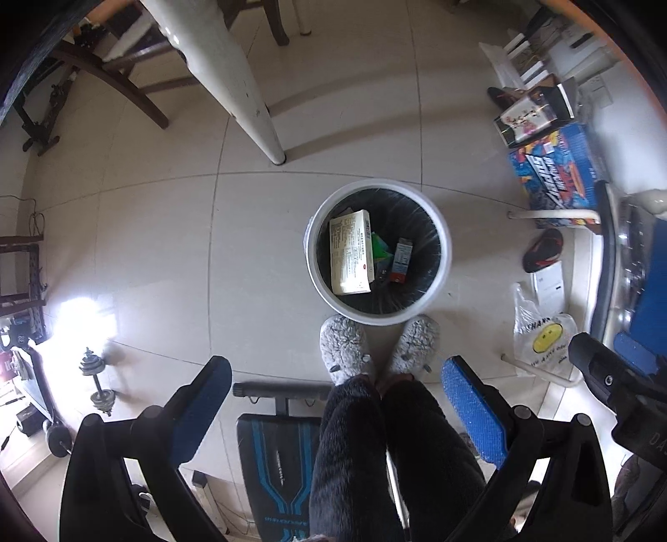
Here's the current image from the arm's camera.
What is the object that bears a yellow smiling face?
A white plastic bag
i need the depth for the black-red slipper @ (541, 250)
(Unit: inches) Answer in a sentence.
The black-red slipper @ (541, 250) is at a depth of 25.9 inches.
Seen from the camera, which is farther off, the small blue-red carton @ (401, 261) or the weight bench @ (275, 459)? Answer in a sentence.
Measured from the camera, the farther of the small blue-red carton @ (401, 261) and the weight bench @ (275, 459) is the weight bench.
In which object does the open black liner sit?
The black liner sits in the round white bin.
Could you estimate how far the white table leg @ (246, 96) is from the camera? (Unit: inches) Answer in a sentence.
The z-distance from the camera to the white table leg @ (246, 96) is 11.5 inches.
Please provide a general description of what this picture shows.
The picture shows a person in fuzzy grey footwear standing on a tiled floor before a lined bin holding discarded packaging, with furniture, exercise equipment and assorted boxes around the room.
Distance, the surface at (483, 208) to the small blue-red carton @ (401, 261)? (Unit: inches) Answer in a sentence.
From the surface at (483, 208) to the small blue-red carton @ (401, 261) it is 15.7 inches.
